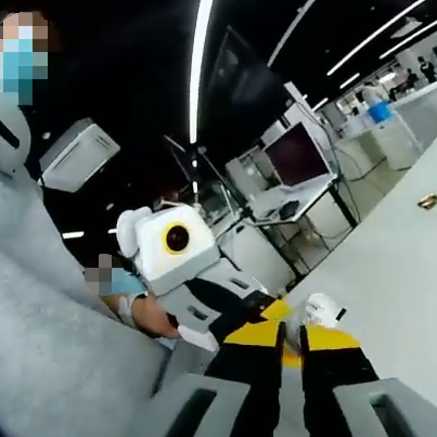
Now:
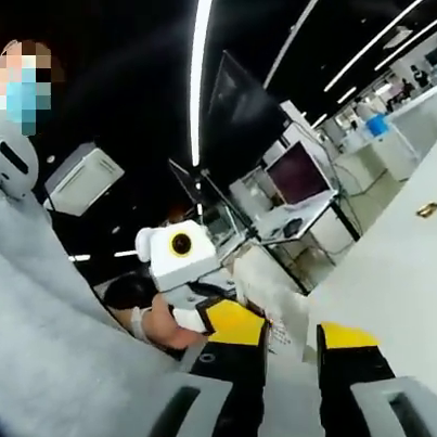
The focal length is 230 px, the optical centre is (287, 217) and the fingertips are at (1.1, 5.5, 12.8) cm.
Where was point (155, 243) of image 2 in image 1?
[146, 236]
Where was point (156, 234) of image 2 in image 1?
[148, 225]
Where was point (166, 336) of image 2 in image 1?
[153, 325]
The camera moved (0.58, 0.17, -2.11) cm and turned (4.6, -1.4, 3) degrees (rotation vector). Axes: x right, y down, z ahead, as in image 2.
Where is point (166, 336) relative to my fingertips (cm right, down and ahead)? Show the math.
In image 1: (153, 325)
Lens distortion: too large to triangulate
Depth by eye ≈ 23.6 cm
Right of the camera ≈ -15.5 cm
Down from the camera ≈ 15.3 cm
Offset = (right, down, depth) - fingertips = (-15.5, 15.3, 23.6) - (1.1, 5.5, 12.8) = (-16.6, 9.8, 10.8) cm
If I closed now, would that point be between the fingertips? no
